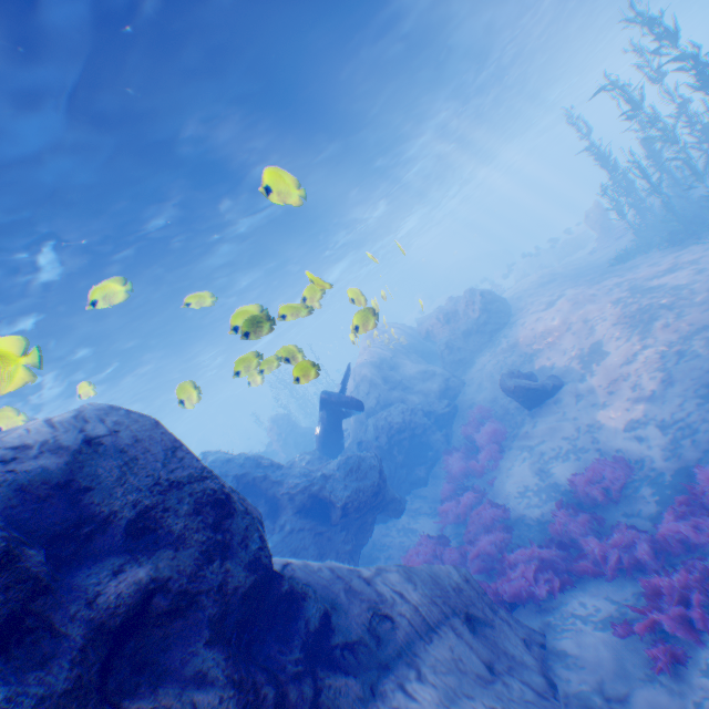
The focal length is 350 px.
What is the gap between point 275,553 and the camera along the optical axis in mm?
10664

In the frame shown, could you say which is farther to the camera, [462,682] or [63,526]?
[462,682]

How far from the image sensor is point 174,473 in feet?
14.8

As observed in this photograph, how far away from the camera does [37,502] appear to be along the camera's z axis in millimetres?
3609

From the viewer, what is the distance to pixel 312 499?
11.4 meters

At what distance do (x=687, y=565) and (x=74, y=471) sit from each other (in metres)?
9.50

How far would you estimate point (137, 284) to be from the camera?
15.4 meters

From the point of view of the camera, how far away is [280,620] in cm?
493

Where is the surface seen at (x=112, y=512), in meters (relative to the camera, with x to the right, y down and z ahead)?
(-2.71, 1.77, 3.97)

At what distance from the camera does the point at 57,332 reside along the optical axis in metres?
14.7

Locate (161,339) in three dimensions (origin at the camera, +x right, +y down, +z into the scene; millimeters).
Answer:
(-12295, -951, 22547)

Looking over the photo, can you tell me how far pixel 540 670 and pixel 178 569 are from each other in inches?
228

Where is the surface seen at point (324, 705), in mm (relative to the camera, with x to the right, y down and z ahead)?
(-375, 4319, 4367)

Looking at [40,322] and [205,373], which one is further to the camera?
[205,373]

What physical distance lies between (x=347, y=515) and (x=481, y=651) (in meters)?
6.13

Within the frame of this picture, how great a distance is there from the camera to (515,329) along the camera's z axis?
1769cm

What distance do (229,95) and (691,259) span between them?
16.4 metres

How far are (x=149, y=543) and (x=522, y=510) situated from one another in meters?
10.4

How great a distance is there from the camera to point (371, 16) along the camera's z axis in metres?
11.1

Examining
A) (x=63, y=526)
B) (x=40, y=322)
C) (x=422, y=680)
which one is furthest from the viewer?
(x=40, y=322)

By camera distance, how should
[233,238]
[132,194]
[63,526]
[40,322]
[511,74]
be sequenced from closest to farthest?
[63,526] → [132,194] → [40,322] → [233,238] → [511,74]

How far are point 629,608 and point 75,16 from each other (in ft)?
48.0

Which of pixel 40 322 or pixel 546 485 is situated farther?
pixel 40 322
